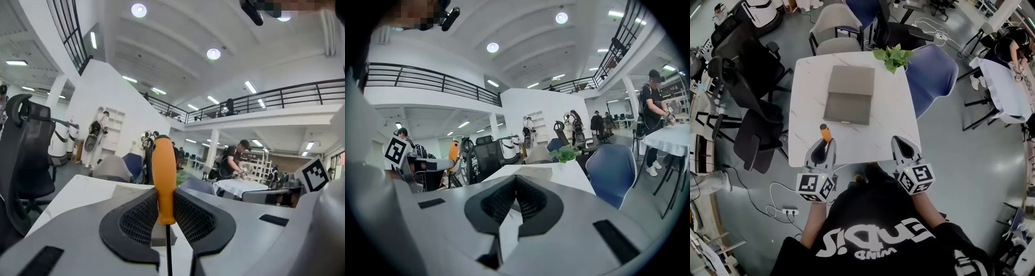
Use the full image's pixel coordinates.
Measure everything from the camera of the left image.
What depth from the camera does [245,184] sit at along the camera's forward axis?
1.459 meters

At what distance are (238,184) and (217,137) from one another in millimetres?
3067

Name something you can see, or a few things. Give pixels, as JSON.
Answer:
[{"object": "screwdriver", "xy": [163, 169]}]

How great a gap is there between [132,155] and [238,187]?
1.765m

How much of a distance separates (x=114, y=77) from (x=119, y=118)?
1.594 metres

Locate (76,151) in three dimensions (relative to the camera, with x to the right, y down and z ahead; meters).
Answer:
(-2.595, 0.365, 2.018)

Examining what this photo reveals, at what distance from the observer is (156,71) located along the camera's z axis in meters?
5.781

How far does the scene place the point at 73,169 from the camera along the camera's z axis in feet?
5.317

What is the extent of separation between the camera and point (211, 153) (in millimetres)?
4005

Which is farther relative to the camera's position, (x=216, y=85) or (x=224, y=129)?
(x=216, y=85)

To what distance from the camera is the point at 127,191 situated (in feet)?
1.435

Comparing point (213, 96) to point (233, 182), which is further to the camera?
point (213, 96)

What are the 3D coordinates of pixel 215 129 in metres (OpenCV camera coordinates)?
(1.914, -0.396, 4.268)

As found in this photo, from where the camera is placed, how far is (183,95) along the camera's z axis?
24.236ft

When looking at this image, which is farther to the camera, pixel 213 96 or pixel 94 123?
pixel 213 96

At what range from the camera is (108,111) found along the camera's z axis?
2843 mm

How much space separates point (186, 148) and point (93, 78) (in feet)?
21.108

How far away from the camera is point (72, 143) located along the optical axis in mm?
2043
